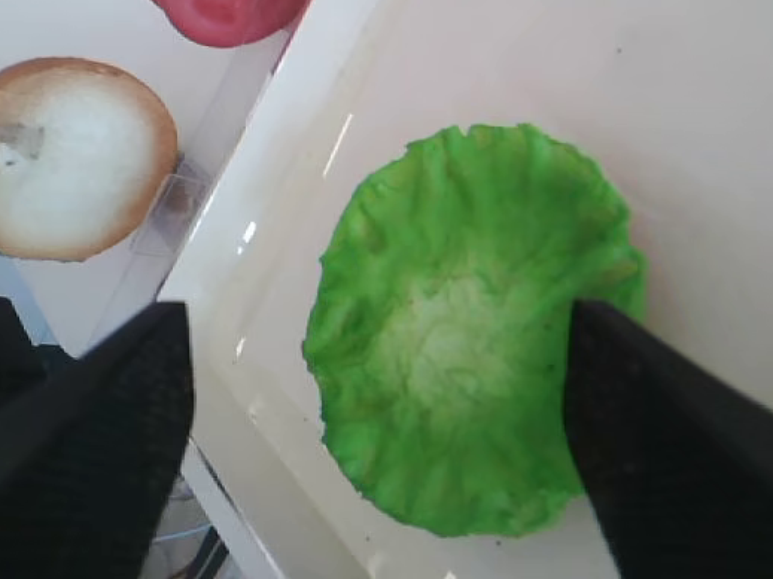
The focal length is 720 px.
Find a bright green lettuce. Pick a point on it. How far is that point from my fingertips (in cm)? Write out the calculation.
Where the fingertips would meet: pixel (377, 347), depth ~ 12.2 cm
Bright green lettuce: pixel (466, 247), depth ~ 20.4 cm
Ahead = object depth - fingertip depth = 20.4 - 12.2 = 8.2 cm
Right of the fingertips ~ 2.5 cm
Down from the fingertips ~ -1.1 cm
Distance = sqrt(ahead**2 + right**2 + down**2) = sqrt(8.2**2 + 2.5**2 + (-1.1)**2) = 8.6 cm
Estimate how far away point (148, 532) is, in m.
0.104
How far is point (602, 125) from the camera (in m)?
0.223
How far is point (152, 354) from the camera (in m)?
0.102
